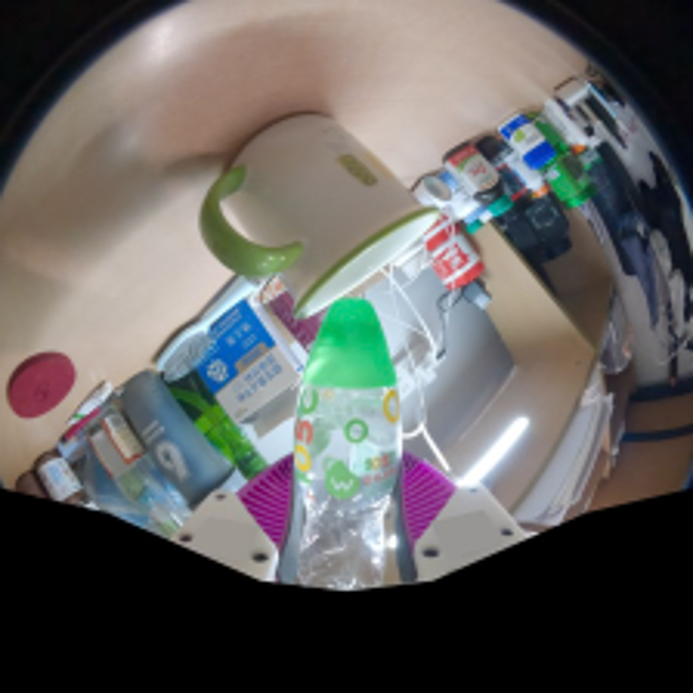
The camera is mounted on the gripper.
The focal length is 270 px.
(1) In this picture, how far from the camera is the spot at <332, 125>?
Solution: 108 mm
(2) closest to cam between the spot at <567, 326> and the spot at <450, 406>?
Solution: The spot at <567, 326>
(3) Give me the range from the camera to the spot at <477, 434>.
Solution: 495 mm
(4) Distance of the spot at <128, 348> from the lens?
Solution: 193 mm
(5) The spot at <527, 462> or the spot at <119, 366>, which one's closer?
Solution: The spot at <119, 366>
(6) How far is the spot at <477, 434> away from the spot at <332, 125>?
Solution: 566 mm
